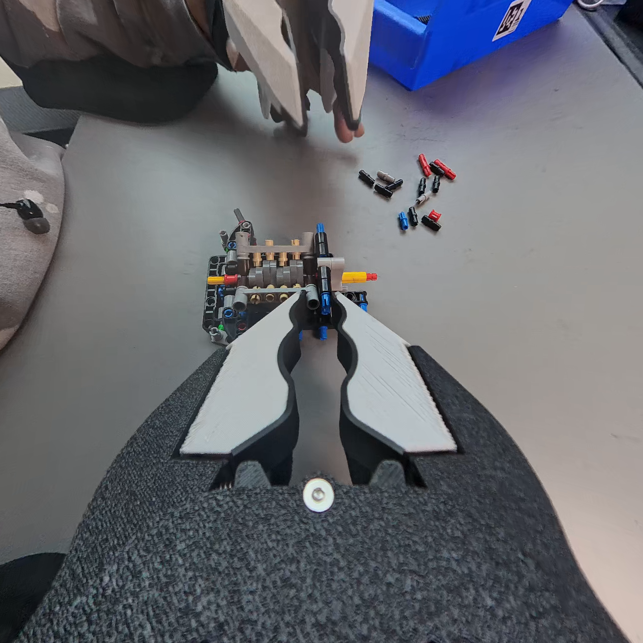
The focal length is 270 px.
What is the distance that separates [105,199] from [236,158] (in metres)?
0.11

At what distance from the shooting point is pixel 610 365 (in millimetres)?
176

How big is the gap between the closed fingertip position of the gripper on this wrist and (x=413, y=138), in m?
0.21

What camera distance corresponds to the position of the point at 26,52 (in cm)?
24.5

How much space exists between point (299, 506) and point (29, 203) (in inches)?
10.05

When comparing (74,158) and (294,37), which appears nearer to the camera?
(294,37)

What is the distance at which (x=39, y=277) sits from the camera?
18.2 cm

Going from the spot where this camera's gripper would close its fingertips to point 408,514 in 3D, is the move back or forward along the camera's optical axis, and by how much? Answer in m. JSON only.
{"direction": "back", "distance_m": 0.104}

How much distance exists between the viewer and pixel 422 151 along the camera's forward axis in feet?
0.82

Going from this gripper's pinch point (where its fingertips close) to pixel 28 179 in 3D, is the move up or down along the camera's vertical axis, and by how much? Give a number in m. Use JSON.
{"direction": "up", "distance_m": 0.085}

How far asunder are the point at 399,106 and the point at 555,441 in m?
0.31

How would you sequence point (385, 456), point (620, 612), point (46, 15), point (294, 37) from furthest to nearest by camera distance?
point (46, 15)
point (294, 37)
point (620, 612)
point (385, 456)

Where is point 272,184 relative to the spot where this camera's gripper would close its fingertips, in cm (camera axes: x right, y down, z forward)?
(-4.2, -10.3, 7.7)

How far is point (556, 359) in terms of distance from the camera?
17.7 centimetres

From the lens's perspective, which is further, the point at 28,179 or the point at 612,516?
the point at 28,179

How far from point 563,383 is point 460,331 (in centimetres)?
6.9

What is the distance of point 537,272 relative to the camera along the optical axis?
7.95 inches

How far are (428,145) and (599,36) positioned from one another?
31.2 cm

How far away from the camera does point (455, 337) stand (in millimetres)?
182

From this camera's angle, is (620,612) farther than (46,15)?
No

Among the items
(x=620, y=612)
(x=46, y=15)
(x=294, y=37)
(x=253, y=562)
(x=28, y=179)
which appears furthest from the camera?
(x=46, y=15)

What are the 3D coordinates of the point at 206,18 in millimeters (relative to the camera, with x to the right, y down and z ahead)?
(-88, -232, 206)

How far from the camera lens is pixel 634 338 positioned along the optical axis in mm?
183

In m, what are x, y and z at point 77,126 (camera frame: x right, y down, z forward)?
(-0.226, -0.180, 0.249)

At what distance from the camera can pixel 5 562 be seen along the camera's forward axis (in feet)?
0.43

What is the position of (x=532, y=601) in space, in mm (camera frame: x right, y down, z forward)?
(31, 41, 40)

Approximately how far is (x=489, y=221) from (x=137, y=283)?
0.901 feet
